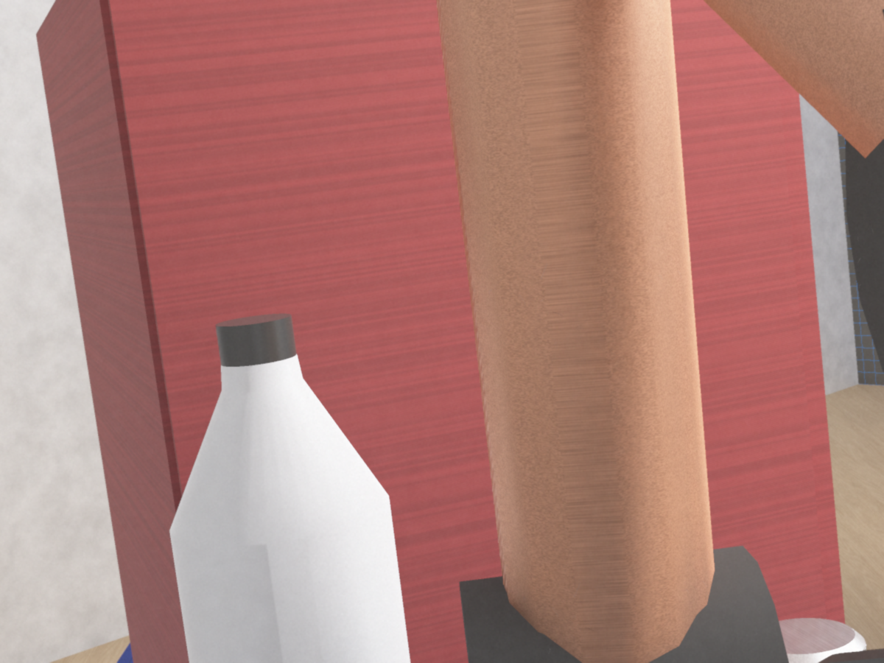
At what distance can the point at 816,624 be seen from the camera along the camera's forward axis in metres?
0.649

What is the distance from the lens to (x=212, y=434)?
55.2 centimetres

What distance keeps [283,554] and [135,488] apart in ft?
0.843

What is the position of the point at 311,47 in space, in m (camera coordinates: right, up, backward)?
(-0.056, 0.123, -0.615)

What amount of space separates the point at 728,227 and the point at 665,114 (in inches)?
10.32

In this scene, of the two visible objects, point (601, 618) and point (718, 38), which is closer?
point (601, 618)

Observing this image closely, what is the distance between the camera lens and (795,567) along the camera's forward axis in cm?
72.0

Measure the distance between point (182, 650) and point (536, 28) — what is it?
15.05 inches

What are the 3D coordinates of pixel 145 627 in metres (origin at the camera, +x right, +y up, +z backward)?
(-0.174, -0.174, -0.836)

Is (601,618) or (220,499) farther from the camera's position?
(220,499)

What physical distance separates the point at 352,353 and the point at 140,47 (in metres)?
0.159

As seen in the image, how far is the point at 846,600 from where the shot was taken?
2780mm

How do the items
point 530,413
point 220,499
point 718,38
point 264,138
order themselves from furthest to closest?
point 718,38 > point 264,138 > point 220,499 > point 530,413

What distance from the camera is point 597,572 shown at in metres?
0.458

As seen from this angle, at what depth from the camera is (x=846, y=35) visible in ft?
1.049

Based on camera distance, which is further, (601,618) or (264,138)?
(264,138)

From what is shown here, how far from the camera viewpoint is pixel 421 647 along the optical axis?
0.655 m

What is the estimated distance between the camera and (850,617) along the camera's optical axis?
2.687 metres

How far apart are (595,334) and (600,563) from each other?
0.076m

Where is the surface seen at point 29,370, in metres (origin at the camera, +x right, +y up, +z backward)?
(-0.855, -0.082, -2.945)

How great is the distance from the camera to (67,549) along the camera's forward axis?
300.8 cm

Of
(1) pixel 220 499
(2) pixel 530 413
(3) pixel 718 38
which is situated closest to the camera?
(2) pixel 530 413

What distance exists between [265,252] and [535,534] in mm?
211
